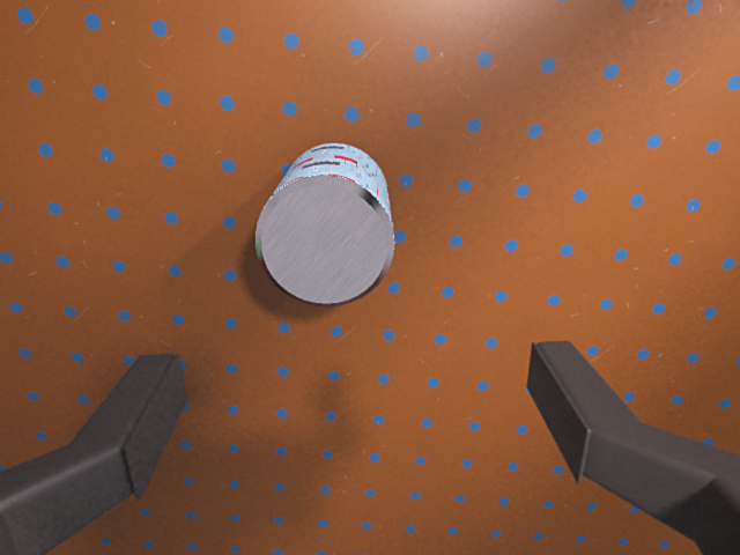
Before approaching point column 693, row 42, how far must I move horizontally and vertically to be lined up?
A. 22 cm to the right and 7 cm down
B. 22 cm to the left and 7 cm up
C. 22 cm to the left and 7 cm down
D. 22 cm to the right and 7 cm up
D.
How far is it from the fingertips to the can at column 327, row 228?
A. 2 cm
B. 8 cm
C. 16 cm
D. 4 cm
C.
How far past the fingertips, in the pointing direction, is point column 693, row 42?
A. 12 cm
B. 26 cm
B.
